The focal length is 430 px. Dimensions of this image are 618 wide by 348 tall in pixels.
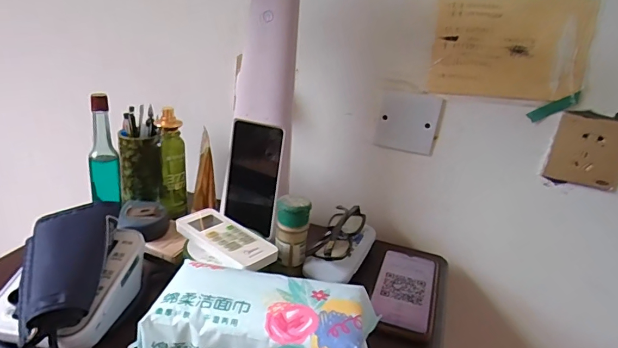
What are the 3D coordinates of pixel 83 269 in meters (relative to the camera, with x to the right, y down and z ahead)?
(-0.209, 0.088, 0.399)

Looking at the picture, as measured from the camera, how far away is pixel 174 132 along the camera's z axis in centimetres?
59.7

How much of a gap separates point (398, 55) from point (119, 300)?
0.438 m

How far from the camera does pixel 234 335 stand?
1.195 ft

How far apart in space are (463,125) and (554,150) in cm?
11.5

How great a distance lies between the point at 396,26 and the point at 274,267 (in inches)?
13.48

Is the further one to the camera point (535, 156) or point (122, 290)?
point (535, 156)

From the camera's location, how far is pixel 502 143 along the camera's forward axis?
0.580 metres

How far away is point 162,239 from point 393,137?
1.128ft

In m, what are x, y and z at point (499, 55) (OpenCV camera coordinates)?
(0.234, -0.146, 0.530)

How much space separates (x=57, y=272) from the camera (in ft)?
1.268

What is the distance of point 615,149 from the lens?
1.688 ft

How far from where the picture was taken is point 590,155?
1.749 feet

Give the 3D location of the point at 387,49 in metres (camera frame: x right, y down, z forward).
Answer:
(0.103, -0.164, 0.566)

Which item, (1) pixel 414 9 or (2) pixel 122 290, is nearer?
(2) pixel 122 290

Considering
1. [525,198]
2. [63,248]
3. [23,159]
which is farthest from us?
[23,159]

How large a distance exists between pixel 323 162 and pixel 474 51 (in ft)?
0.850

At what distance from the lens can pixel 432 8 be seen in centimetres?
53.8

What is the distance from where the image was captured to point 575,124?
52.3 centimetres

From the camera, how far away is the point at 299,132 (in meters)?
0.658

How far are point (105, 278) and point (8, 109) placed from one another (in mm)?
693

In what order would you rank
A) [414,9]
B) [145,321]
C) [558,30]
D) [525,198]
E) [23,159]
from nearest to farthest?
[145,321], [558,30], [414,9], [525,198], [23,159]

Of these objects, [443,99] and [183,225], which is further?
[443,99]
